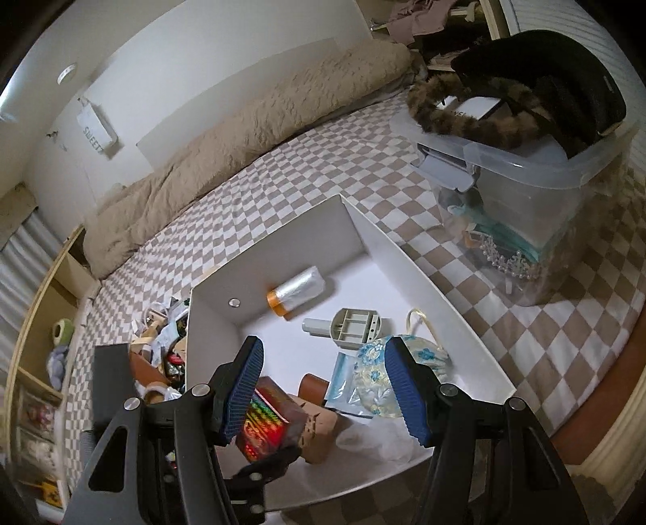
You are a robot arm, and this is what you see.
Q: Depth reading at the point at (520,158)?
Options: 0.06 metres | 0.20 metres | 0.03 metres | 0.11 metres
A: 0.11 metres
Q: What's the z-distance of the point at (413,379) from the camera?
Options: 0.04 metres | 0.01 metres | 0.08 metres | 0.02 metres
A: 0.08 metres
Q: The rumpled tan blanket @ (259,117) closer than the bed @ (307,170)?
Options: Yes | No
A: No
Q: checking depth order, the point at (482,298) or the point at (376,90) nearer the camera?
Options: the point at (376,90) | the point at (482,298)
A: the point at (482,298)
Q: In terms of distance from the camera, does the point at (427,208) exceed the point at (368,414)?
Options: No | Yes
A: Yes
Q: Is the separation between the point at (278,215) and the camera under 0.3 metres?
Options: No | Yes
A: No
Q: Kindly provide the distance between the rumpled tan blanket @ (259,117) and the point at (368,414).
Options: 1.59 metres | 0.68 metres | 1.04 metres | 0.45 metres
A: 1.04 metres
